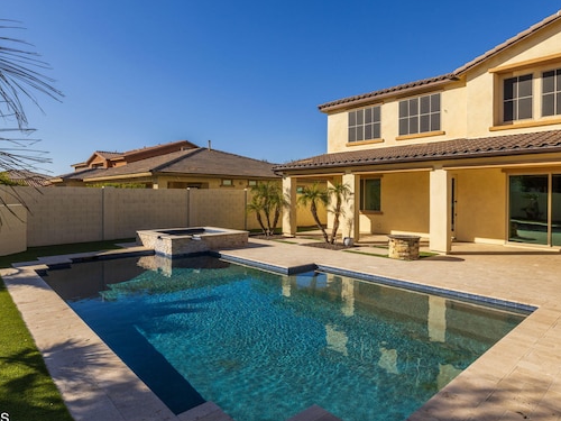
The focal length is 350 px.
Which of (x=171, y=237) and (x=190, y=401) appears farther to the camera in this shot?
(x=171, y=237)

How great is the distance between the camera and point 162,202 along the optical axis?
21.3 meters

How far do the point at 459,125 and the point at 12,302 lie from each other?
18.9 meters

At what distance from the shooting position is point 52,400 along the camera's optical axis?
4626 mm

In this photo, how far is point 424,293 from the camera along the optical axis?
33.9 ft

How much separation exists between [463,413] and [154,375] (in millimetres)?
4882

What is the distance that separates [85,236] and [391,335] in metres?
17.1

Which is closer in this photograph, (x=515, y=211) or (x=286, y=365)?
(x=286, y=365)

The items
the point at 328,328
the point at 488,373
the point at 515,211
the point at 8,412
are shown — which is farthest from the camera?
the point at 515,211

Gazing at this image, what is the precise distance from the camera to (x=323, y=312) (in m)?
9.44

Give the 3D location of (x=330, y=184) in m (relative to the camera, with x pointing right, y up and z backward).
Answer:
(3.13, 1.62, -21.92)

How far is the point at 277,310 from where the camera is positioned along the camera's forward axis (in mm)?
9696

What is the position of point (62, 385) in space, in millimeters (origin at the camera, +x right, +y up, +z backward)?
(-3004, -2408, -4996)

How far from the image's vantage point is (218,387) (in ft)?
19.4

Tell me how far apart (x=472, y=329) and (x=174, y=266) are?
11.0 meters

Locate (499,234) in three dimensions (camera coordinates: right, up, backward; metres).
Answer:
(10.54, -1.12, -16.77)

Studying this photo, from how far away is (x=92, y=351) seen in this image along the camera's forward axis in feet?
20.3

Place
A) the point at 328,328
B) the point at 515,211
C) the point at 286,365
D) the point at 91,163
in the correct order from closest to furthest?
the point at 286,365, the point at 328,328, the point at 515,211, the point at 91,163

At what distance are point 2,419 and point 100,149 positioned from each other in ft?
181

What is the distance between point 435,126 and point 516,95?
3706mm

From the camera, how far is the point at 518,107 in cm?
1571

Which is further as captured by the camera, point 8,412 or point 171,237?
point 171,237

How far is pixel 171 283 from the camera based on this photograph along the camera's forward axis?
1227cm
